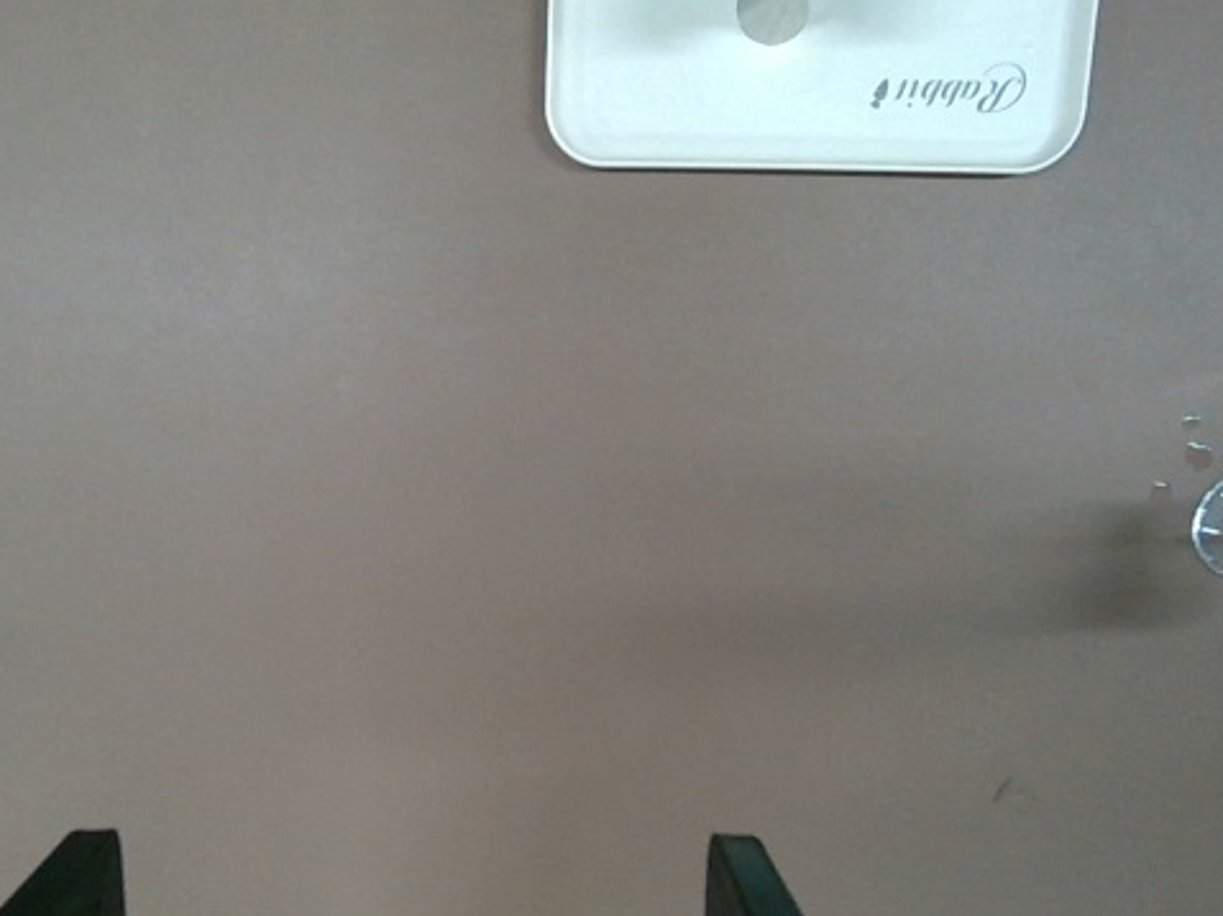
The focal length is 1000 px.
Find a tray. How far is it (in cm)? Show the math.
Location: (674, 72)
Opposite edges: (546, 35), (1093, 35)
Size in the image = 1093 - 546 = 547 px
Actual size ~ 31.3 cm
Depth = focal length * actual size / size in the image = 1000 * 31.3 / 547 = 57.2 cm
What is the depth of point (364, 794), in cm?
66.0
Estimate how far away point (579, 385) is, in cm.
61.1
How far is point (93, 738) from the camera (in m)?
0.66
